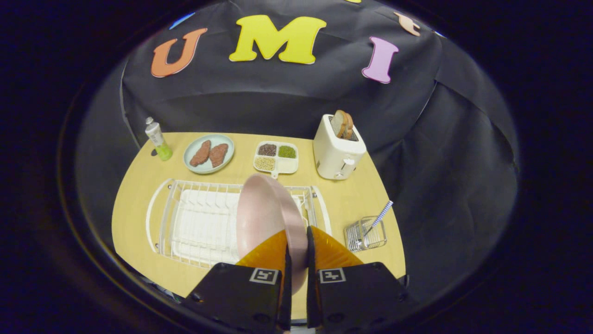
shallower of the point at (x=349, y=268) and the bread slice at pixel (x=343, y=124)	the point at (x=349, y=268)
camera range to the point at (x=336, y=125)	49.0 centimetres
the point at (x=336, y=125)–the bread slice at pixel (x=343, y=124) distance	4.4 centimetres
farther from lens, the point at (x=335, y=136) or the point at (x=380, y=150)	the point at (x=380, y=150)
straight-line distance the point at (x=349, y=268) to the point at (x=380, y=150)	101.7 centimetres
